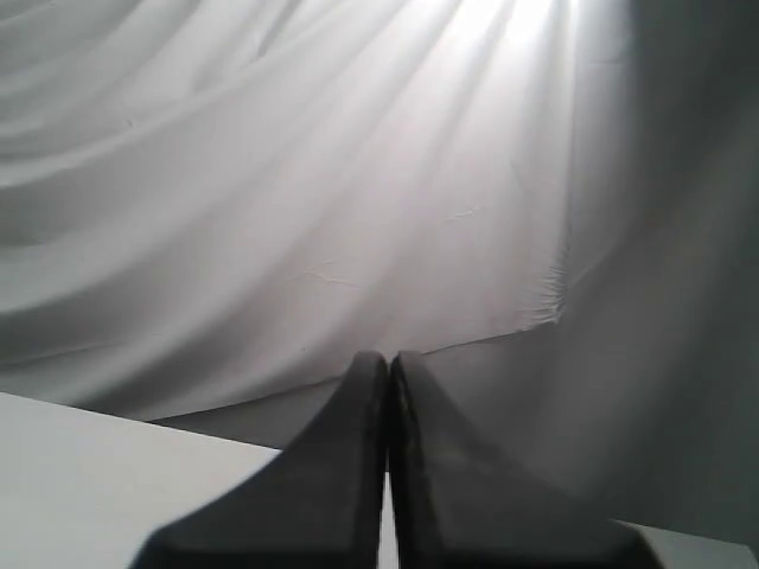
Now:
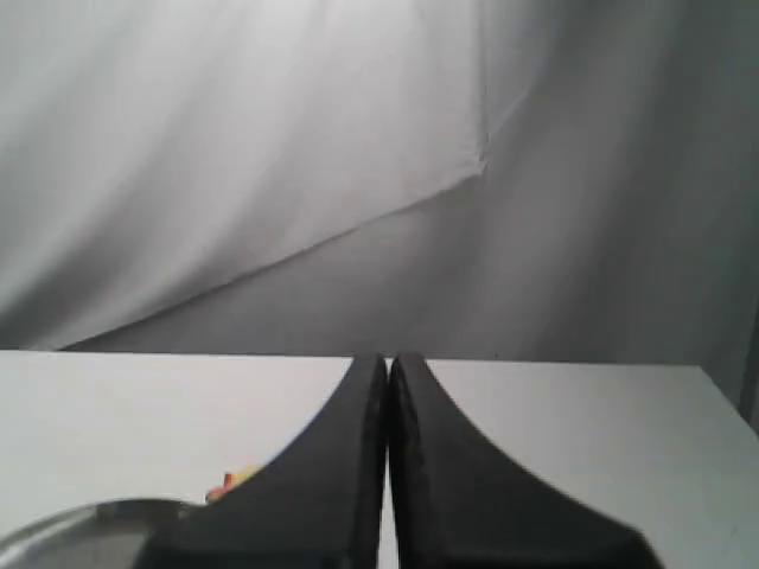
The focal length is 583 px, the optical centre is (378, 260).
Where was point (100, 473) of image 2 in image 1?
hidden
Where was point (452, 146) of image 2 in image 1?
[533, 292]
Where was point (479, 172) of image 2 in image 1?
[556, 320]
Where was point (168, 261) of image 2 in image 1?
[271, 356]
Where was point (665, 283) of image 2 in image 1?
[729, 448]
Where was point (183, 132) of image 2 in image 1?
[303, 251]
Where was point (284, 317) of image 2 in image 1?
hidden
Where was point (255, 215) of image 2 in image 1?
[351, 327]
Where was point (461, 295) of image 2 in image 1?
[529, 427]
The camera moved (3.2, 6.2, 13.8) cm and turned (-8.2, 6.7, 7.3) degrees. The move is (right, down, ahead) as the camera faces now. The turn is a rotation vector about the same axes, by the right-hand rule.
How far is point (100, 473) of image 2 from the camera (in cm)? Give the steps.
In image 1: hidden, so can't triangulate
Depth by eye ≈ 57.2 cm
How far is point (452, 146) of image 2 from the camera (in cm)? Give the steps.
In image 1: (533, 292)
Lens distortion: small
Without the rotation = (533, 292) rotated by (8.2, -6.7, -7.3) degrees = (460, 193)
Parallax in y = 193 - 146 = 47 px
Pixels from centre = 193 - 260 = -67 px
Depth = (focal length × move down - pixels from centre × move ahead) / parallax = (583 × 6.2 - (-67) × 13.8) / 47 = (3614.6 - (-924.6)) / 47 = 4539.2 / 47 = 96.6 cm
